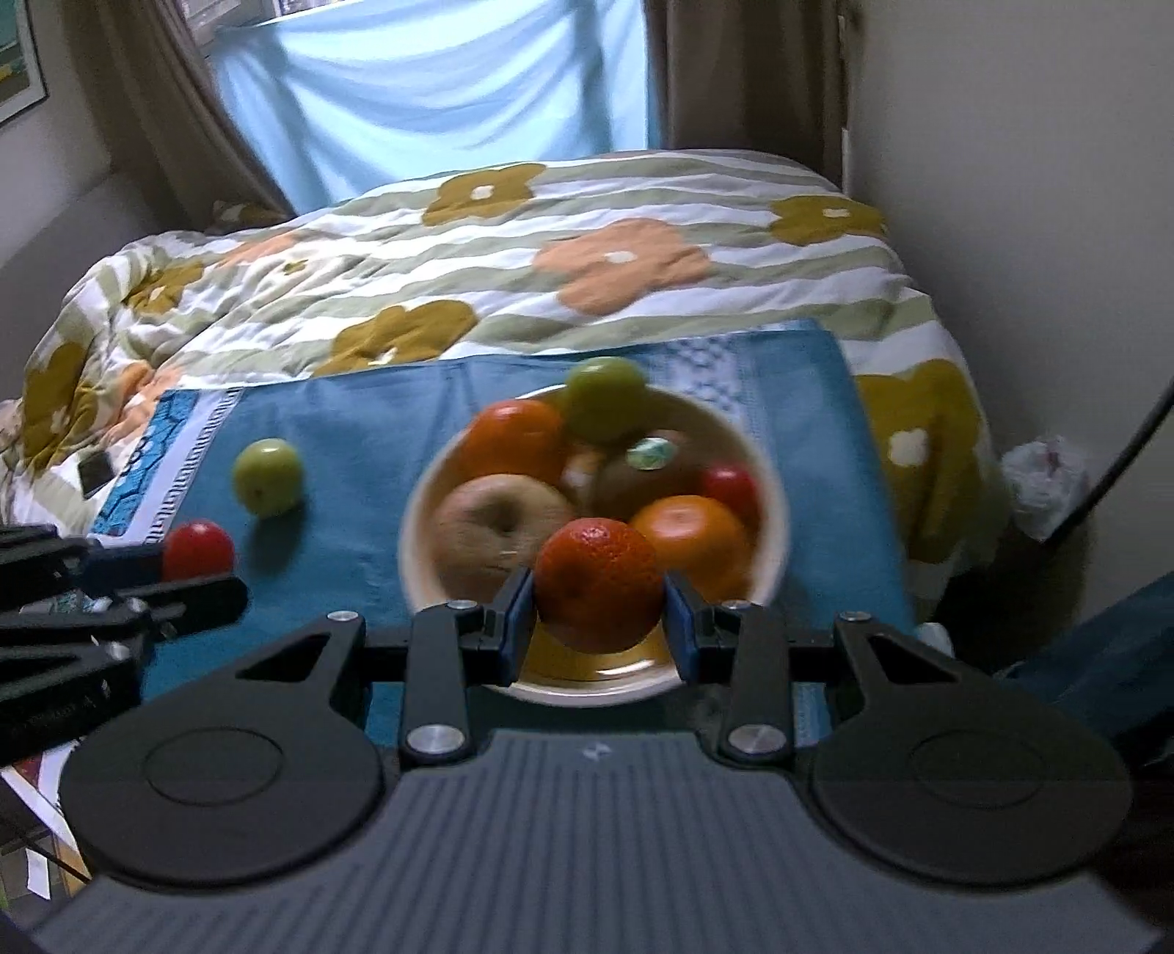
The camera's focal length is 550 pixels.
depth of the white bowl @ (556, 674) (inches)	9.5
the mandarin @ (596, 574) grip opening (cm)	3.0
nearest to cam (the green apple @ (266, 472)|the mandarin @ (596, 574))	mandarin
